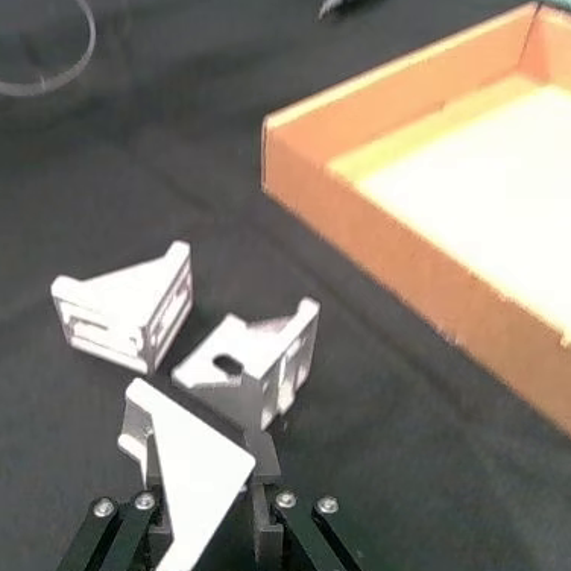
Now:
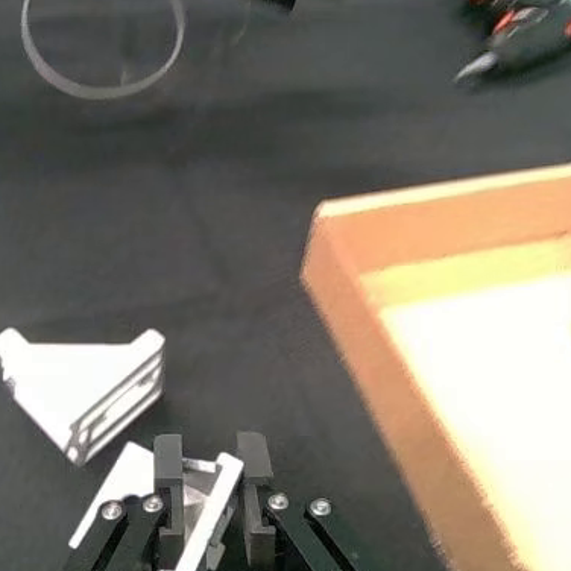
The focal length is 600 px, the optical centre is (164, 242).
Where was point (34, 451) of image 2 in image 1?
[109, 376]
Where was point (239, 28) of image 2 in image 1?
[125, 20]
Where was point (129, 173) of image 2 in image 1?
[86, 154]
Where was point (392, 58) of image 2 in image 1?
[261, 14]
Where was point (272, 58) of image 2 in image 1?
[164, 37]
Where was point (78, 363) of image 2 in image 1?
[132, 281]
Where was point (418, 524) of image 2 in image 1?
[425, 324]
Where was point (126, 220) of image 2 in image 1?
[101, 190]
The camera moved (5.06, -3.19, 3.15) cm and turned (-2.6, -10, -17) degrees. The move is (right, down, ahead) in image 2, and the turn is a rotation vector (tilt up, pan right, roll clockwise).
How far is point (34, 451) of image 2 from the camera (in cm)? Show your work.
In image 1: (109, 376)
Lens distortion: small
Without the rotation = (109, 376) rotated by (2.6, 10, 17) degrees = (180, 341)
Disparity in x = 180 - 34 = 146 px
Pixels from centre = 180 - 164 = 16 px
Depth = (focal length × move right - pixels from centre × move ahead) / disparity = (600 × 5.06 - 16 × 3.15) / 146 = (3036 - 50.4) / 146 = 2985.6 / 146 = 20.4 cm
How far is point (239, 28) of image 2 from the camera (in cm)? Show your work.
In image 1: (125, 20)
Lens distortion: small
Without the rotation = (125, 20) rotated by (2.6, 10, 17) degrees = (302, 0)
Disparity in x = 302 - 239 = 63 px
Pixels from centre = 302 - 164 = 138 px
Depth = (focal length × move right - pixels from centre × move ahead) / disparity = (600 × 5.06 - 138 × 3.15) / 63 = (3036 - 434.7) / 63 = 2601.3 / 63 = 41.3 cm
